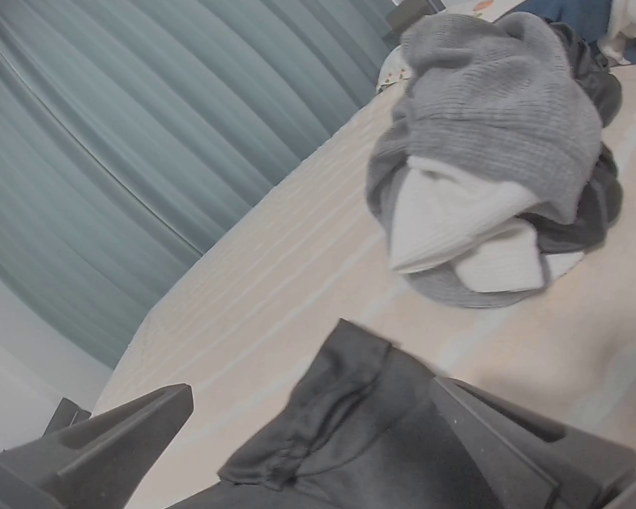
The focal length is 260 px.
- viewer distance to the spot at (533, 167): 89 mm
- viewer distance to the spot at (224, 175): 1320 mm
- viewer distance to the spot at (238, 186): 1359 mm
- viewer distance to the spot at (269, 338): 286 mm
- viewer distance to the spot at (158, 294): 1607 mm
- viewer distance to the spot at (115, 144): 1128 mm
